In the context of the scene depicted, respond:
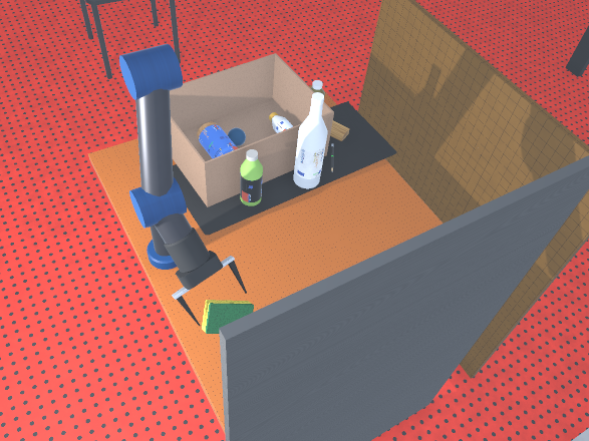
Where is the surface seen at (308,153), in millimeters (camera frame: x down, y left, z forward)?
(-176, -37, 1480)

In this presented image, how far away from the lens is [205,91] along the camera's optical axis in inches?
64.09

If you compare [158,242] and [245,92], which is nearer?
[158,242]

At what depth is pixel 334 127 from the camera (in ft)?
5.65

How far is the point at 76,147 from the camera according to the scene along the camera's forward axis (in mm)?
2689

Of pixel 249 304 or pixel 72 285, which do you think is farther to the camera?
pixel 72 285

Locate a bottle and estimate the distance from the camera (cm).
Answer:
(251, 179), 145.0 cm

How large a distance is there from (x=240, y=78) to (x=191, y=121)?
0.20m

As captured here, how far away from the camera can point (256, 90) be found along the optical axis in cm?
174.6

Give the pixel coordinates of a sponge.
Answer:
(223, 314)

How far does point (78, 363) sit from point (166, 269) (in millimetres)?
896

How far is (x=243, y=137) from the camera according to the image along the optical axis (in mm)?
1636

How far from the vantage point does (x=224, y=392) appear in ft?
3.00

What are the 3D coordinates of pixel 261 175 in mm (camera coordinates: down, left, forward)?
(-116, 86, 1461)

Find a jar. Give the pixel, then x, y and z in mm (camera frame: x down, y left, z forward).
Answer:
[215,139], at (-226, 222, 1574)

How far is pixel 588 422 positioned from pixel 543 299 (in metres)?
0.52

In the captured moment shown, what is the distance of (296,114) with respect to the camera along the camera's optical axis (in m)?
1.72

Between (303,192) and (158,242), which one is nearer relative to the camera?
(158,242)

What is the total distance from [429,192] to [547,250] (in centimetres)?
48.1

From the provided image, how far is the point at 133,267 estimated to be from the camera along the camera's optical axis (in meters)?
2.31
